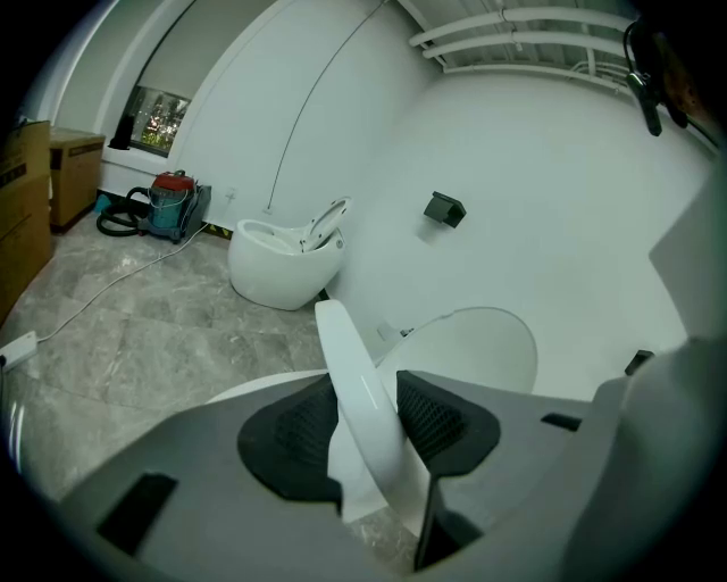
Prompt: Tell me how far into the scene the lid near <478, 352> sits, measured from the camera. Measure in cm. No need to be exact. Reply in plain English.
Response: The distance from the camera to the lid near <478, 352> is 38 cm.

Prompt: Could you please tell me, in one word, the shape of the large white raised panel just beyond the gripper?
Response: Oval

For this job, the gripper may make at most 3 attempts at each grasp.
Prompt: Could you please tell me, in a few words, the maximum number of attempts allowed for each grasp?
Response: 3 attempts

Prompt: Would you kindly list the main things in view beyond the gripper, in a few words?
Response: Toilets, vacuum cleaner, cardboard boxes, window, power strip

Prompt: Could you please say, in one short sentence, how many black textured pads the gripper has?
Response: The gripper has two black textured pads.

